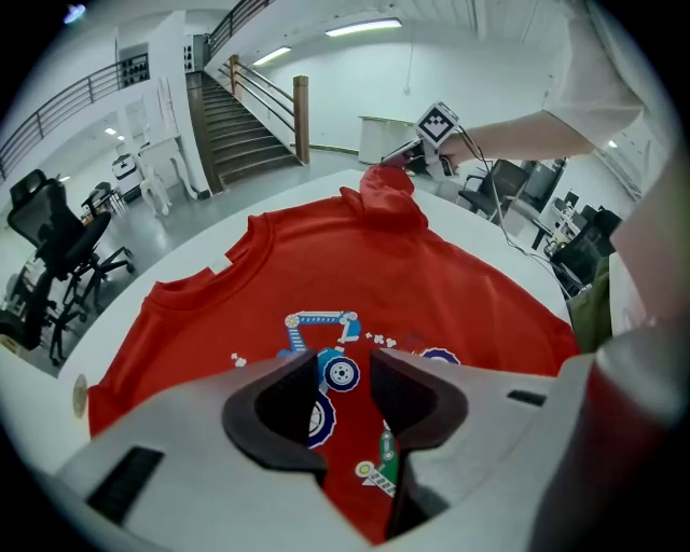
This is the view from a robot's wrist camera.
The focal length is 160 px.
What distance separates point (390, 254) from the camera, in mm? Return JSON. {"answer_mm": 181}
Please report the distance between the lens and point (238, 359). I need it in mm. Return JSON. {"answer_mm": 100}
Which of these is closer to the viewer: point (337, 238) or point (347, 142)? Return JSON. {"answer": "point (337, 238)"}
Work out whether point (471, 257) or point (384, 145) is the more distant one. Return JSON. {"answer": "point (384, 145)"}
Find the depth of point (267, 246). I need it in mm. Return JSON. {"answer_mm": 176}
